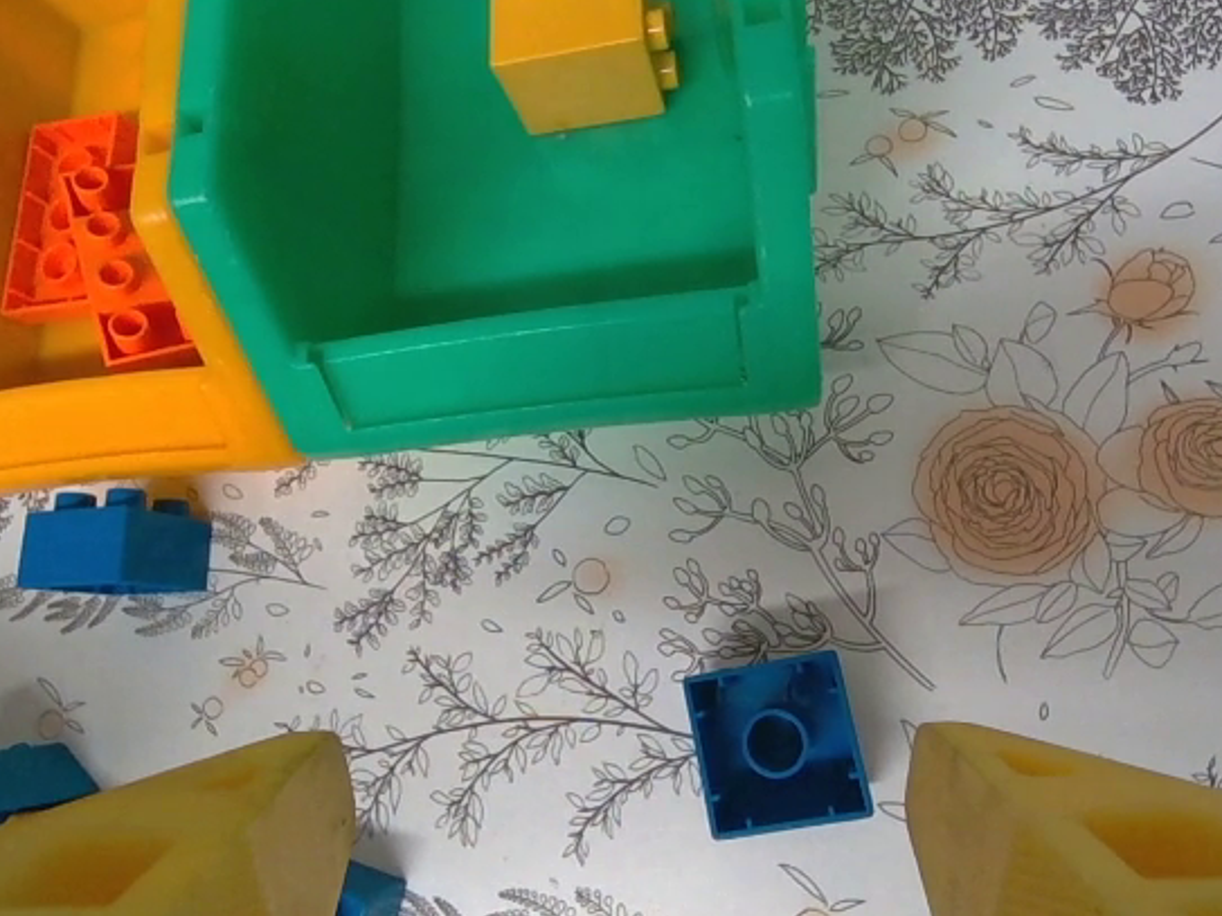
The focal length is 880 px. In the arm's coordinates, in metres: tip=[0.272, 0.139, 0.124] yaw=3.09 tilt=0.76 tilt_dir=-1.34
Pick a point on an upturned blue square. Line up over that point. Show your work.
Upturned blue square: at (779, 739)
Going straight down, the gripper lands at: (745, 728)
Error right in the image ≈ 0.007 m
Error up in the image ≈ -0.003 m
Image right, in the arm's axes = (cos(yaw), sin(yaw)) = (cos(3.09), sin(3.09)) = (-0.999, 0.052)
Image up, in the arm's axes = (-sin(yaw), cos(yaw)) = (-0.052, -0.999)
Move = error right * image right + error up * image up = 0.007 * (-0.999, 0.052) + (-0.003) * (-0.052, -0.999) = (-0.007, 0.003) m
Goal = tip + move = (0.272, 0.139) + (-0.007, 0.003) = (0.265, 0.142) m
Length of the move = sqrt((-0.007)^2 + 0.003^2) = 0.008 m
Lined up to begin with (within 0.02 m)? 0.008 < 0.02, so yes
